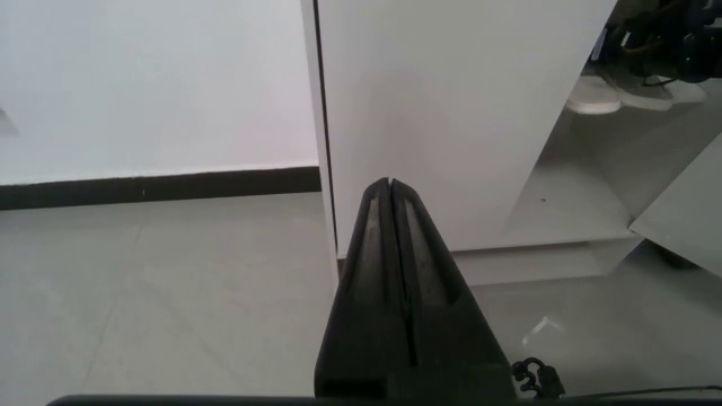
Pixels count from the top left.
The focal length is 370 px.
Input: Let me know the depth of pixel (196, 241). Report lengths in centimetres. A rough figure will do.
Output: About 56 centimetres from the camera.
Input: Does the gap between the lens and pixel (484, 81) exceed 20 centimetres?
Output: Yes
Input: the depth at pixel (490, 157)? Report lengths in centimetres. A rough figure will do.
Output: That's 33 centimetres.
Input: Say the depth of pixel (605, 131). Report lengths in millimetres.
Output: Around 491 millimetres.
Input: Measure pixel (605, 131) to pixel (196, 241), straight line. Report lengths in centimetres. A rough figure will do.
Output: roughly 61 centimetres
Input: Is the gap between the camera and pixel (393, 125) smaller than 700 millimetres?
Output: Yes
